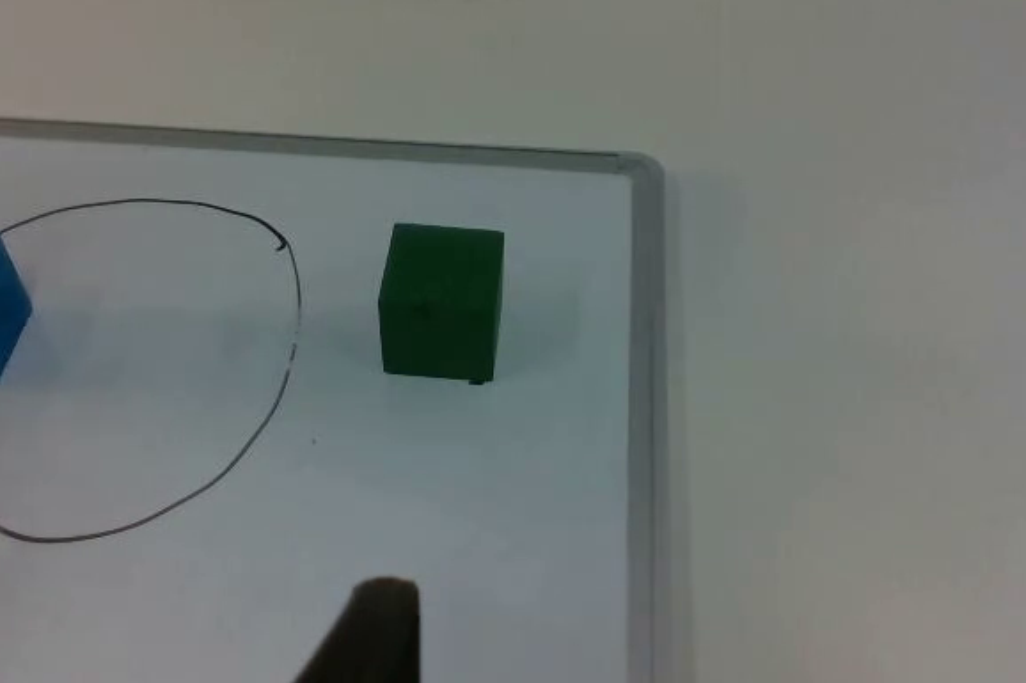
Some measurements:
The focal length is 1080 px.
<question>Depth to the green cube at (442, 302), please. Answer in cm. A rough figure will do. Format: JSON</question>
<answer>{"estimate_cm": 45}</answer>
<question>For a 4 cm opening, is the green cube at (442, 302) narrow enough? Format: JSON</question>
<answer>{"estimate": false}</answer>
